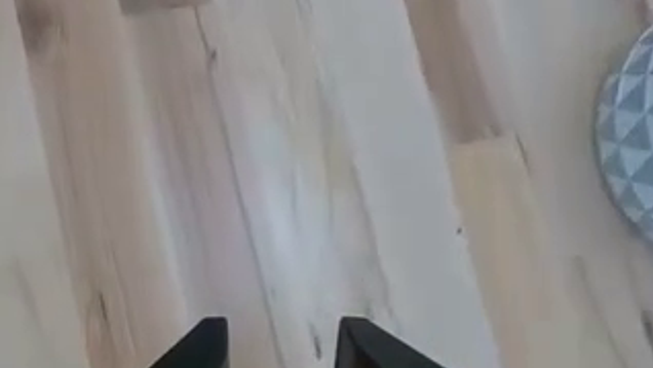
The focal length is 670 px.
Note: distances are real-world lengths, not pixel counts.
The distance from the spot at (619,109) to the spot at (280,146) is 6.2 inches.
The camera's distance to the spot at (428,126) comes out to 12.6 inches.
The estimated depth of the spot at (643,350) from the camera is 13.0 inches.
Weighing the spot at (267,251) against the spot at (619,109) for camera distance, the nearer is the spot at (267,251).
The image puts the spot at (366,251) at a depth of 11.7 inches.
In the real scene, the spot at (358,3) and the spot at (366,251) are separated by 4.6 inches, point to point.
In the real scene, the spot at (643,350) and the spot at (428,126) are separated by 5.8 inches, point to point.
